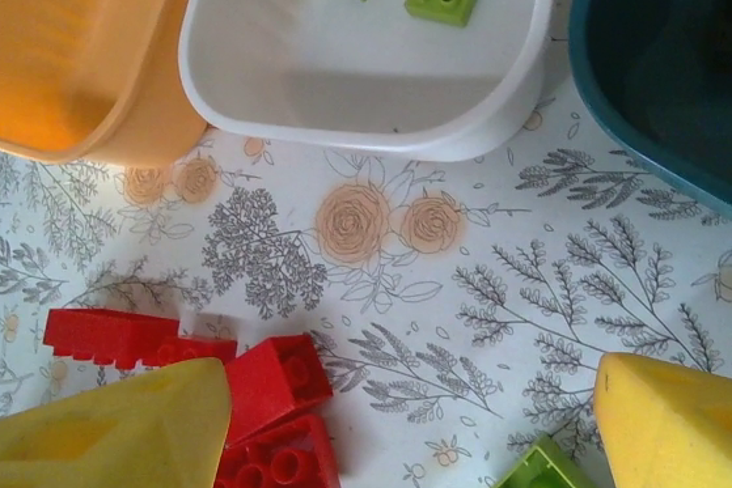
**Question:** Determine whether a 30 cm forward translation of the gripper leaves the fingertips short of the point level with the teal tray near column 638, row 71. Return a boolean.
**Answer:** false

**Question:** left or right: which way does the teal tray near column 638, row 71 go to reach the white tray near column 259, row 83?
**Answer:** left

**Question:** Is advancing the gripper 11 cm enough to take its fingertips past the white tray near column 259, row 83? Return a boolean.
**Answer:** false

